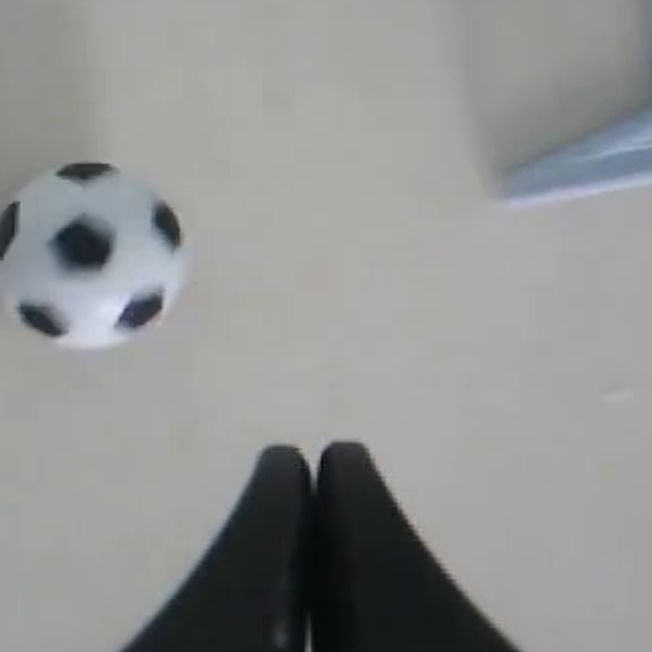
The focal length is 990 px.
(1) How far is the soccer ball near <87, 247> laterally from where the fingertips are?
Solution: My estimate is 1.7 inches to the left.
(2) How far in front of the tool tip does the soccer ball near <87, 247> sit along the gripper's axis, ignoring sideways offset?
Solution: Still 3.1 inches.
